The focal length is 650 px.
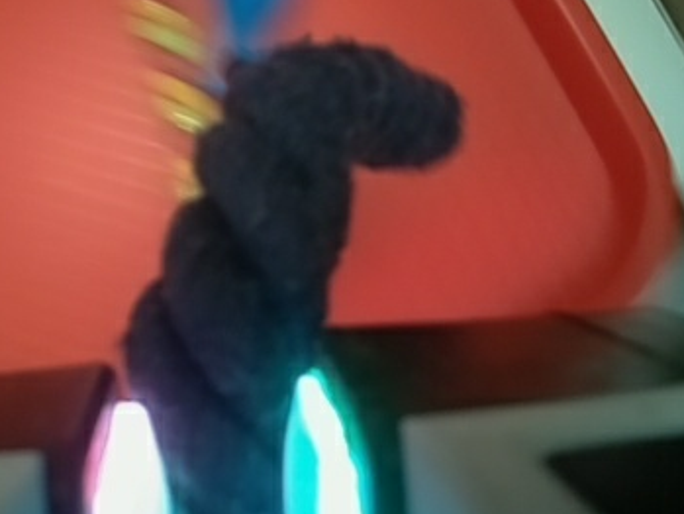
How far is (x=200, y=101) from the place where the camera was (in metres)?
0.240

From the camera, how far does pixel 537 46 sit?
266 mm

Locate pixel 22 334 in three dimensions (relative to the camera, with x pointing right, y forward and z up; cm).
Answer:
(-12.2, 23.6, -3.1)

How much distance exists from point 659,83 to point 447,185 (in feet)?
0.326

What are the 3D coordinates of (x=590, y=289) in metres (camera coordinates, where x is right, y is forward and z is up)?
(0.098, 0.275, -0.013)

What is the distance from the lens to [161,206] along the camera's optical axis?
0.243 metres

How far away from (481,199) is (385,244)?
0.138 ft

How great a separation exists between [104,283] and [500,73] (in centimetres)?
17.7

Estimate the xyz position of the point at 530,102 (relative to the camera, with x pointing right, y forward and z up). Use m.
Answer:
(0.075, 0.267, 0.061)

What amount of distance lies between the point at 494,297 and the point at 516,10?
0.377 feet

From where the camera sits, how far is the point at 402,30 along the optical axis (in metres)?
0.255

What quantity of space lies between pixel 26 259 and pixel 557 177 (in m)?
0.212

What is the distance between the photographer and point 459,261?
26.6cm

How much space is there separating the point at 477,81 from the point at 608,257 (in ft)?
0.288

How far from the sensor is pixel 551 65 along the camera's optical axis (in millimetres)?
267

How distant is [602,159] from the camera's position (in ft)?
0.897

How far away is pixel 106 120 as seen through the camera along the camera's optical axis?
237mm

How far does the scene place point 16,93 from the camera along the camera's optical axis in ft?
0.753
